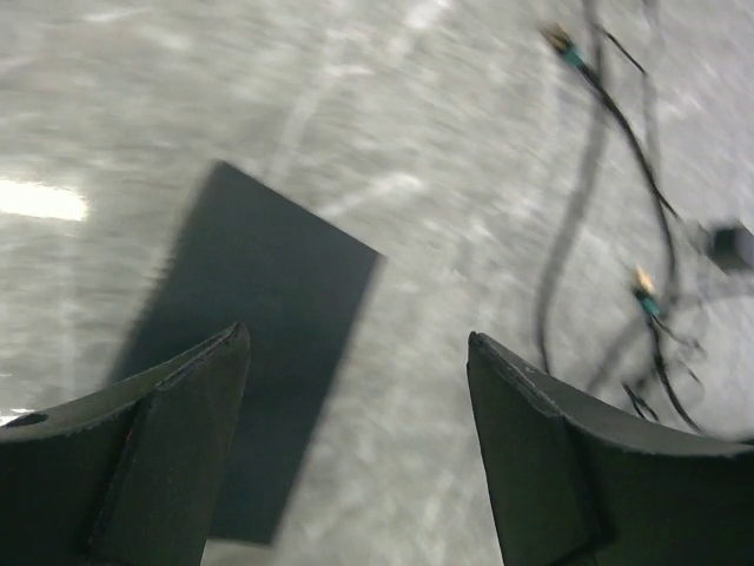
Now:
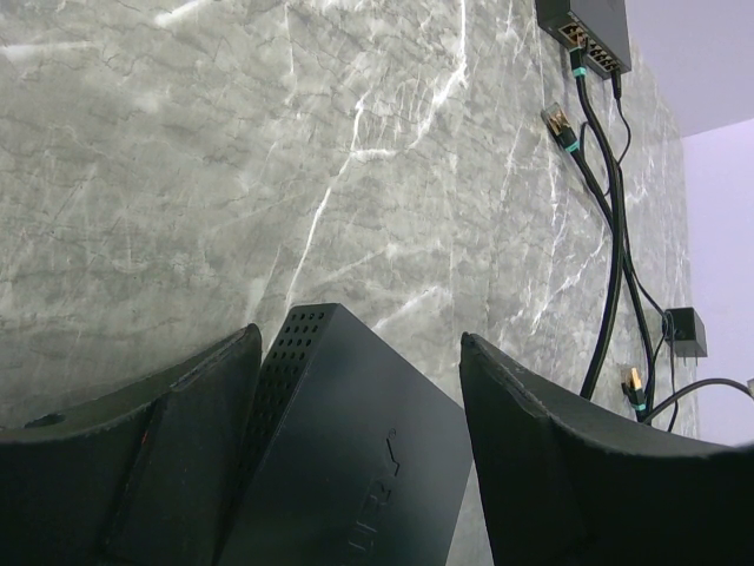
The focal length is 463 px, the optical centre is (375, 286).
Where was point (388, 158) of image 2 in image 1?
[366, 76]
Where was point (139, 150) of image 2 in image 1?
[171, 74]
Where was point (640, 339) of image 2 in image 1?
[663, 249]
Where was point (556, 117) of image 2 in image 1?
[557, 32]
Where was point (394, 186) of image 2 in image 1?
[370, 98]
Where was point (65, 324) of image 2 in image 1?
[132, 178]
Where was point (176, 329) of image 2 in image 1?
[198, 188]
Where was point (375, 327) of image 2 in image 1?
[349, 203]
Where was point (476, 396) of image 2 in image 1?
on the gripper
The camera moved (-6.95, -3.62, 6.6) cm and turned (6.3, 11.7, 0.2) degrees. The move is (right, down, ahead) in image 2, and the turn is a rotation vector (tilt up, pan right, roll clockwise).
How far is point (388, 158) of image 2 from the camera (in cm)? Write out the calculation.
In image 1: (366, 76)
Lens distortion: small
With the camera's turn undone = (366, 76) rotated by (-6.3, -11.7, -0.2) degrees = (271, 131)
Parallax in x = 271 - 388 = -117 px
Pixels from centre = 271 - 375 = -104 px
Depth = (focal length * move right - pixels from centre * move ahead) / parallax = (463 * (-6.95) - (-104) * 6.6) / (-117) = (-3217.85 - (-686.4)) / (-117) = -2531.45 / (-117) = 21.6 cm
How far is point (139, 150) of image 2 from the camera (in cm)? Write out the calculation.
In image 1: (171, 74)
Lens distortion: small
With the camera's turn undone = (171, 74) rotated by (-6.3, -11.7, -0.2) degrees = (57, 113)
Parallax in x = 57 - 139 = -82 px
Pixels from centre = 57 - 375 = -318 px
Depth = (focal length * move right - pixels from centre * move ahead) / parallax = (463 * (-6.95) - (-318) * 6.6) / (-82) = (-3217.85 - (-2098.8)) / (-82) = -1119.05 / (-82) = 13.6 cm
